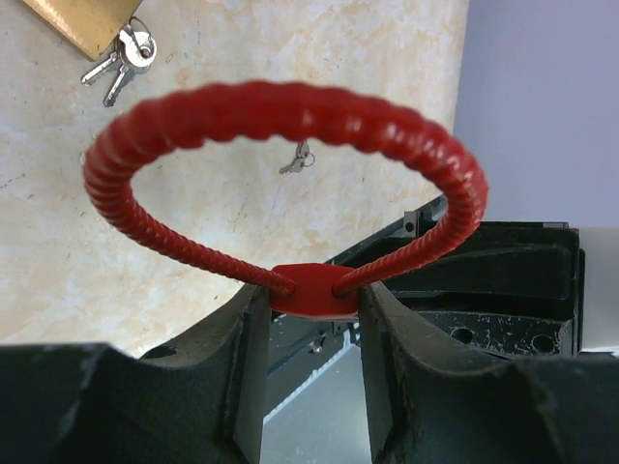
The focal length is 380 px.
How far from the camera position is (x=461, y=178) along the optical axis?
0.215 ft

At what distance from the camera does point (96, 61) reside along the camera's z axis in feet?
0.707

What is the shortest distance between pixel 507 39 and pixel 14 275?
2.287 ft

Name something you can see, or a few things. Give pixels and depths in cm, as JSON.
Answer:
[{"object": "lock", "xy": [272, 101], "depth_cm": 5.4}]

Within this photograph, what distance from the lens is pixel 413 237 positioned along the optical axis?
0.221 m

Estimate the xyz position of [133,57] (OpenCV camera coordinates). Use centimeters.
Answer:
(-10.7, -10.4, 22.2)

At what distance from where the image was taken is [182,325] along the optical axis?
1.025 feet

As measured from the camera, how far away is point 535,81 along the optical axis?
0.589m

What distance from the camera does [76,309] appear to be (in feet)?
0.795

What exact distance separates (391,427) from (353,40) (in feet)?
1.288

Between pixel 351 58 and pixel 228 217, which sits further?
pixel 351 58

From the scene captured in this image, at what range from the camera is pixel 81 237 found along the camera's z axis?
0.234 m

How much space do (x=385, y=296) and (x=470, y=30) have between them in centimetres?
66.0

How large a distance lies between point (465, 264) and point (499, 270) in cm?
1.4

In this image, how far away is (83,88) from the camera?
0.214m

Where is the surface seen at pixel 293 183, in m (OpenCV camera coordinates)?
(-0.021, -0.049, 0.373)

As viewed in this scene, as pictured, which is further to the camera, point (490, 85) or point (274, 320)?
point (490, 85)

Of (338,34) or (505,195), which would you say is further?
(505,195)
